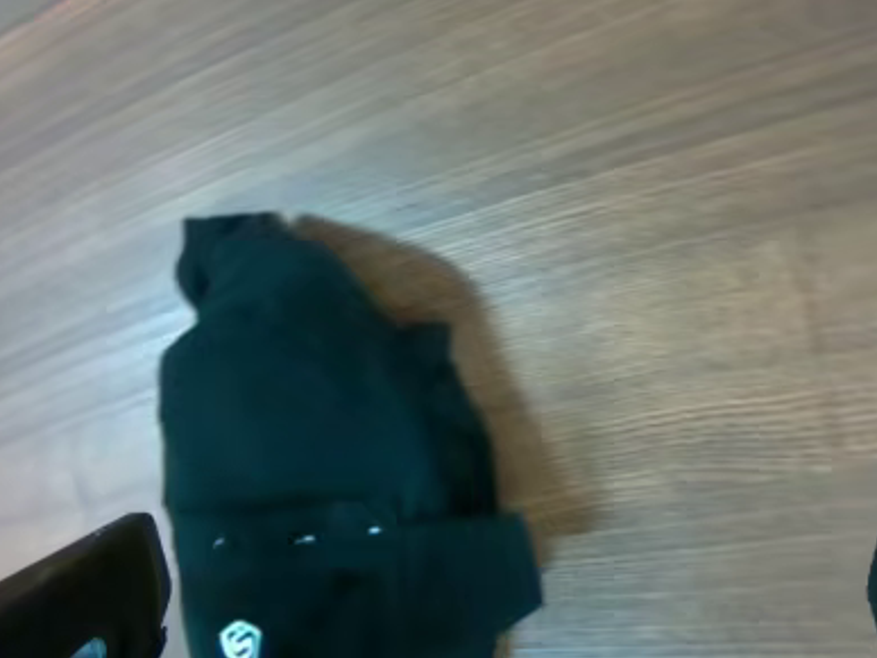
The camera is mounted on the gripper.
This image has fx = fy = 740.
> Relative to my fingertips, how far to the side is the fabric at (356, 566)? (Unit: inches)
Left by 3.0 in
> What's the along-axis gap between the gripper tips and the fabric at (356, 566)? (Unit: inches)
6.4 in
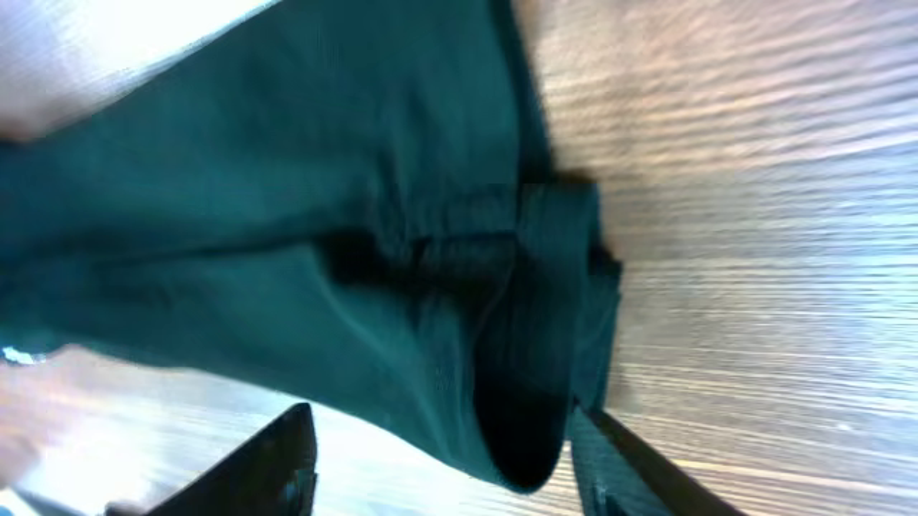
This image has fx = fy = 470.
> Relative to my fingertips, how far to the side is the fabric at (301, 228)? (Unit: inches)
Left by 2.4 in
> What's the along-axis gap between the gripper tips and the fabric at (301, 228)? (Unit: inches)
3.9 in
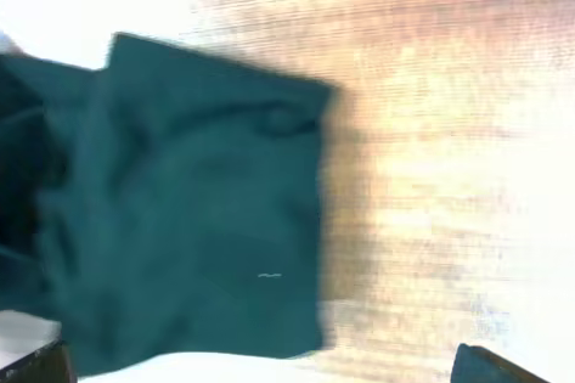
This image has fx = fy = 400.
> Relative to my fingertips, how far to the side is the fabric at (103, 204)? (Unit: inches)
Left by 4.2 in
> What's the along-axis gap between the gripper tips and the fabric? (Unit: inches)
6.1 in
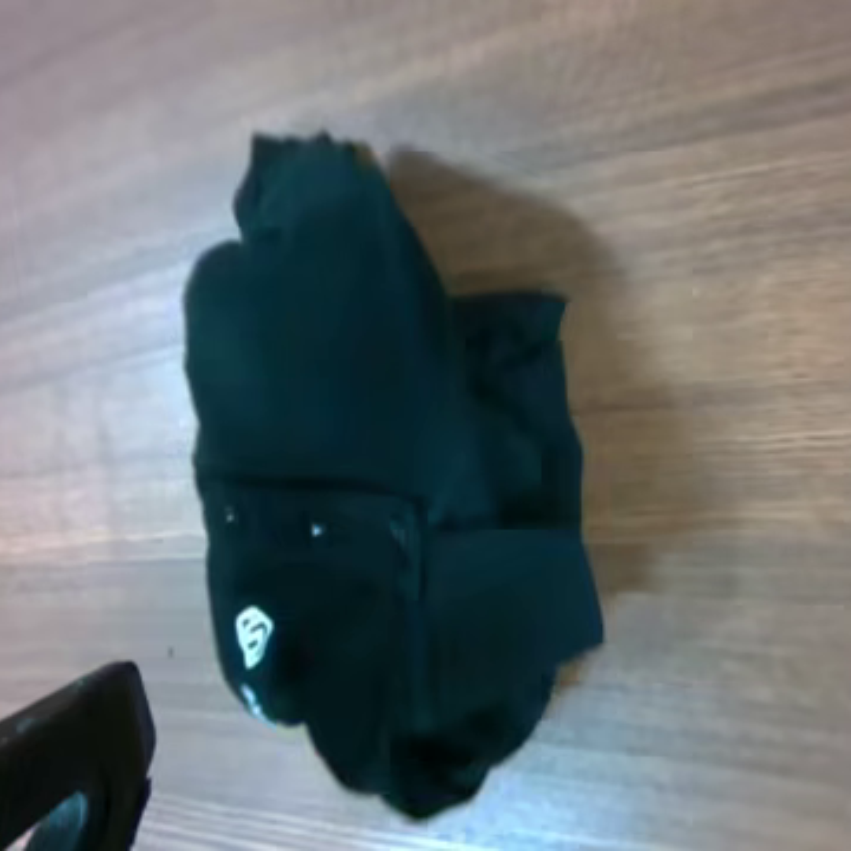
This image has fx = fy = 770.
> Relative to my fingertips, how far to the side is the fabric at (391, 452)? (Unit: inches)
Left by 2.0 in
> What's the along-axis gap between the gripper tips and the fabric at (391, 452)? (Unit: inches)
6.7 in
